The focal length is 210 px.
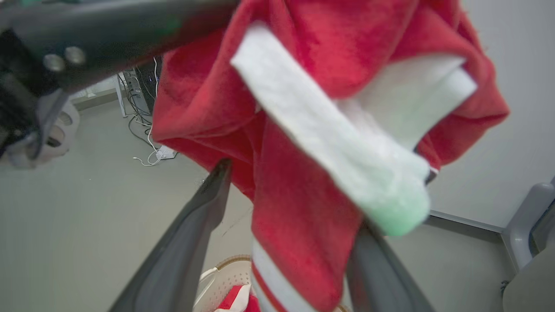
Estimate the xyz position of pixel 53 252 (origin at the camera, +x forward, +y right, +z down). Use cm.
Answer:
(67.0, -75.5, 33.4)

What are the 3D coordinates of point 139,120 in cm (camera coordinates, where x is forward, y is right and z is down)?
(166.4, -109.0, -27.1)

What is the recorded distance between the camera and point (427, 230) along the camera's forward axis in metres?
0.652

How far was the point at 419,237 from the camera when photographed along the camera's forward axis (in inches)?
24.93

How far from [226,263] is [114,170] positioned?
1007mm

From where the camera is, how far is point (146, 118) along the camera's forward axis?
157.4 centimetres

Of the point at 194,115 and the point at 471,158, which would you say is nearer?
the point at 194,115

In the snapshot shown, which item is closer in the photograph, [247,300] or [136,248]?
[247,300]

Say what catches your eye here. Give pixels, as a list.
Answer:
- sleeve (299, 216)

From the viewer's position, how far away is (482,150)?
488 millimetres

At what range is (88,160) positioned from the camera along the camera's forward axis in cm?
120.3

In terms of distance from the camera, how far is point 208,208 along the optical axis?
0.232ft

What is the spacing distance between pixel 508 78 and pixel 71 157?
193.7 centimetres

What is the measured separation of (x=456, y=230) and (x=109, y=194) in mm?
1339

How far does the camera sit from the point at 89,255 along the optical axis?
652mm

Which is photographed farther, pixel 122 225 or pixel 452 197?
pixel 122 225

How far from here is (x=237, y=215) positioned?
0.757m

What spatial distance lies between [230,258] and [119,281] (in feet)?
1.298
